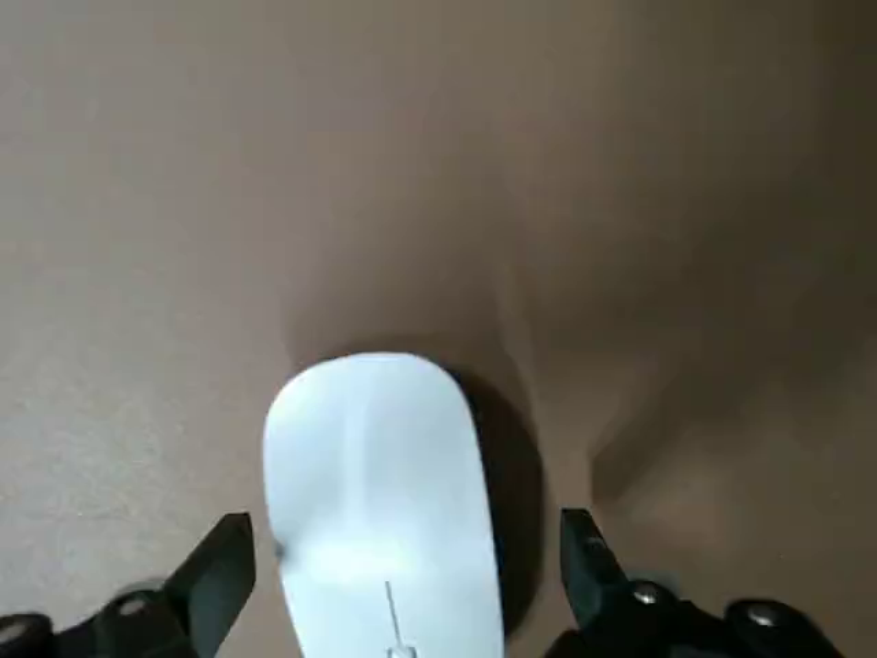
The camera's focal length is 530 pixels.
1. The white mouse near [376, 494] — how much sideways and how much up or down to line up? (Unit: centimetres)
Left 0.8 cm and up 1.5 cm
